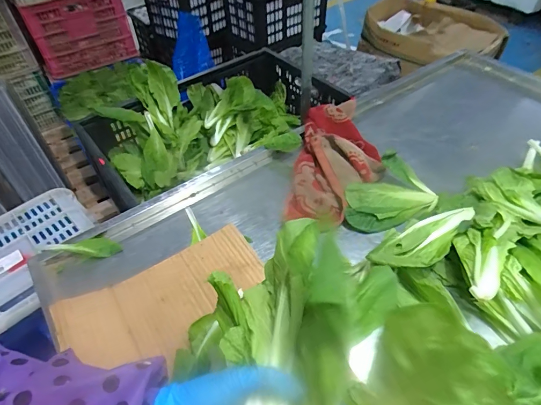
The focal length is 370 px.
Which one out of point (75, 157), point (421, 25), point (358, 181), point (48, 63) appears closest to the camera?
point (358, 181)

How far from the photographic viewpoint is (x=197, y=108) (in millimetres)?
958

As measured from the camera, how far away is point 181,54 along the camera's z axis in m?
1.386

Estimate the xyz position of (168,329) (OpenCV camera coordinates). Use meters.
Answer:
(-0.139, 0.172, 0.499)

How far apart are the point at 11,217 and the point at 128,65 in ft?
3.344

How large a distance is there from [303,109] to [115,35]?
1.269m

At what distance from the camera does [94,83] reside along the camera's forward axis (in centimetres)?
150.6

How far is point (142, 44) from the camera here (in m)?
2.227

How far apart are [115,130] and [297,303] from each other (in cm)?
79.4

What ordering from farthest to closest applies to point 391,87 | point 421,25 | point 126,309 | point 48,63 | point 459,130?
point 421,25
point 48,63
point 391,87
point 459,130
point 126,309

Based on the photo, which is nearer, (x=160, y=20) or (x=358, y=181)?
(x=358, y=181)

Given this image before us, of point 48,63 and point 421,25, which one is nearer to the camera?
point 48,63

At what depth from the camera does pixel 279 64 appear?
1080 millimetres

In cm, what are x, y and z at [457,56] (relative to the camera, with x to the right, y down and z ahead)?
(47.7, -37.4, 94.1)

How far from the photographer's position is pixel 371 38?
5.486 ft

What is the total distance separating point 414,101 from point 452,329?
709mm

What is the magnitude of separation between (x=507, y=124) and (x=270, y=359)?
0.725 m

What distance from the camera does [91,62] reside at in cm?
164.4

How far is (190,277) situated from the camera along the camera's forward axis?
541 millimetres

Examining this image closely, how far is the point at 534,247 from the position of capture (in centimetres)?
48.0

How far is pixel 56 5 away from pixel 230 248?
4.549ft

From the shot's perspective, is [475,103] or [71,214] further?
[71,214]

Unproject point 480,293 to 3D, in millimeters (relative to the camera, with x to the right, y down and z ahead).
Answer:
(248, 108, 435)
